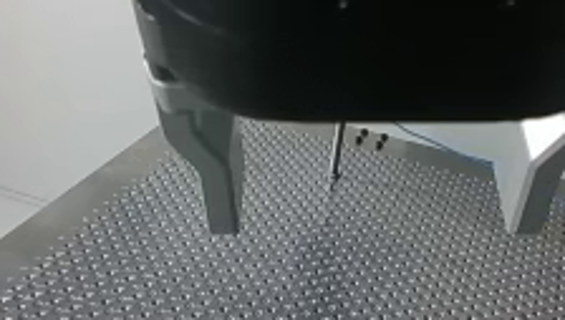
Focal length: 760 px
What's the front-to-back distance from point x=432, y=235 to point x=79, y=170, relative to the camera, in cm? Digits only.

110.7

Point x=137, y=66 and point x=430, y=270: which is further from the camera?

point x=137, y=66

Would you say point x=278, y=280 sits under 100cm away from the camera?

Yes.

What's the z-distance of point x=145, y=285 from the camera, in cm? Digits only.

73.0

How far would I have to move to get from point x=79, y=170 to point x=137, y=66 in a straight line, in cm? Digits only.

36.4

